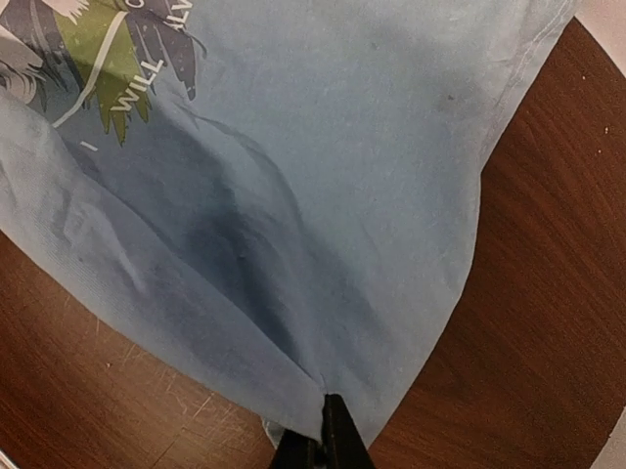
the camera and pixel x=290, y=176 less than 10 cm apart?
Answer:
no
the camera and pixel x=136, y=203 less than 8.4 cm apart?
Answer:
no
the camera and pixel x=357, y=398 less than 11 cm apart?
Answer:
no
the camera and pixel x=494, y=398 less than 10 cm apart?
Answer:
no
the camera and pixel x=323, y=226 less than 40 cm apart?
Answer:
yes
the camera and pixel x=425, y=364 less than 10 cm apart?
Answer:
no
